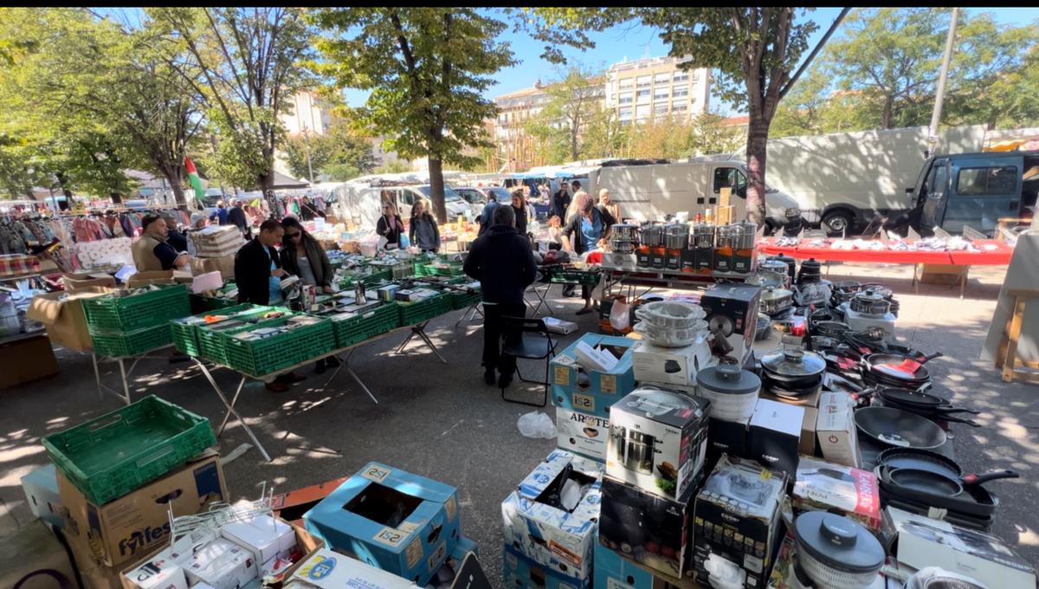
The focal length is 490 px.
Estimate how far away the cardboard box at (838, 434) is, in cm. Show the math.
Edge pixels: (835, 391), (841, 465)
True size ≈ 35.5 cm
Size in the image = √((841 - 835)² + (465 - 391)²) = 74 px
Distance from the camera = focal length · true size / size in the image = 490 · 35.5 / 74 = 235.1 cm
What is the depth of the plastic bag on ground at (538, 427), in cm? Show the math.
Edge pixels: (516, 425), (554, 425)
True size ≈ 32.2 cm
Size in the image = 554 - 516 = 38 px
Distance from the camera = focal length · true size / size in the image = 490 · 32.2 / 38 = 415.2 cm
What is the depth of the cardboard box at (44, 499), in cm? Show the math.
Edge pixels: (45, 464), (58, 527)
True size ≈ 36.8 cm
Size in the image = √((58 - 45)² + (527 - 464)²) = 64 px
Distance from the camera = focal length · true size / size in the image = 490 · 36.8 / 64 = 281.8 cm
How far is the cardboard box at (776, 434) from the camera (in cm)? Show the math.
Edge pixels: (788, 404), (773, 469)
True size ≈ 28.0 cm
Size in the image = √((788 - 773)² + (469 - 404)²) = 67 px
Distance from the camera = focal length · true size / size in the image = 490 · 28.0 / 67 = 204.8 cm
